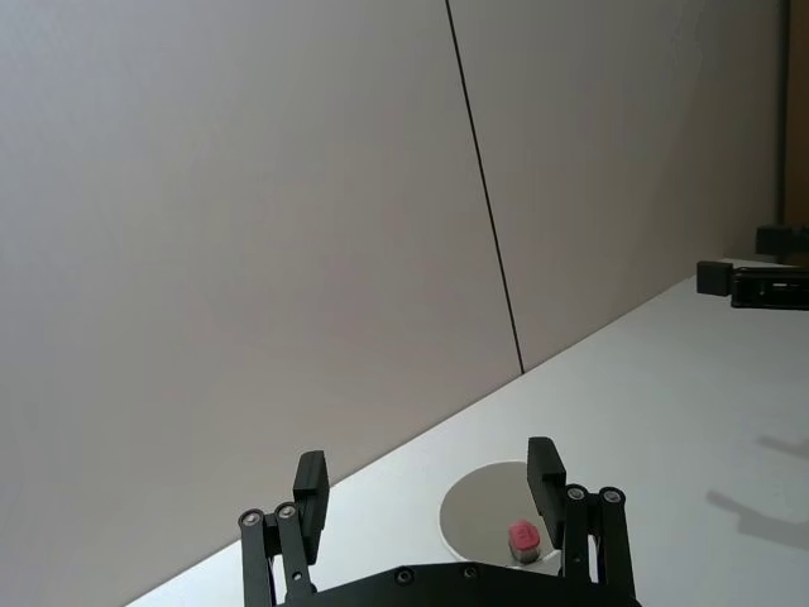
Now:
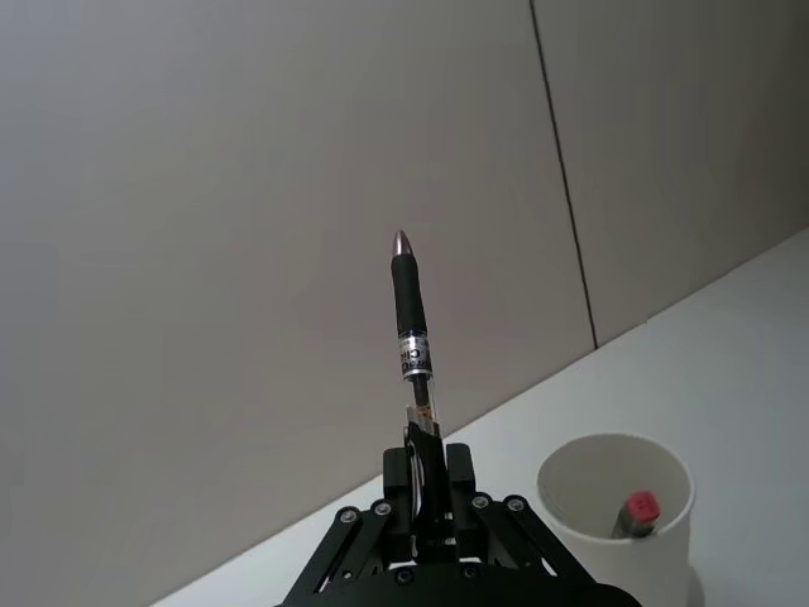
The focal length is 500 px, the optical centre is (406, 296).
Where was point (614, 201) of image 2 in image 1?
[538, 233]
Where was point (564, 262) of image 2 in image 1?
[490, 291]
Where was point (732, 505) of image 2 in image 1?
[632, 526]
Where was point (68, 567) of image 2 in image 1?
out of view
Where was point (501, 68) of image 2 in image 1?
[427, 106]
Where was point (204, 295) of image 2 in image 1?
[120, 322]
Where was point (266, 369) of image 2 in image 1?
[186, 398]
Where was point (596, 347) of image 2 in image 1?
[522, 372]
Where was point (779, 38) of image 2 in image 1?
[686, 88]
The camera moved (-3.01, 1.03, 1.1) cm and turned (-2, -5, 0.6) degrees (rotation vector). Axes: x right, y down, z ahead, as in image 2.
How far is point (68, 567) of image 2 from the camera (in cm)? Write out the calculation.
Match in image 1: out of view, so can't triangulate
Depth ≈ 42.5 cm
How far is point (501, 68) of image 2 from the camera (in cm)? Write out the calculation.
Match in image 1: (427, 106)
Lens distortion: small
Corrected for the turn = (427, 106) rotated by (2, 5, -0.6) degrees = (469, 84)
Parallax in x = 469 − 501 = -32 px
Pixels from centre = 469 − 406 = 63 px
Depth = (focal length × move right − pixels from centre × move ahead) ÷ parallax = (500 × (-3.01) − 63 × 1.1) ÷ (-32) = (-1505 − 69.3) ÷ (-32) = -1574.3 ÷ (-32) = 49.2 cm
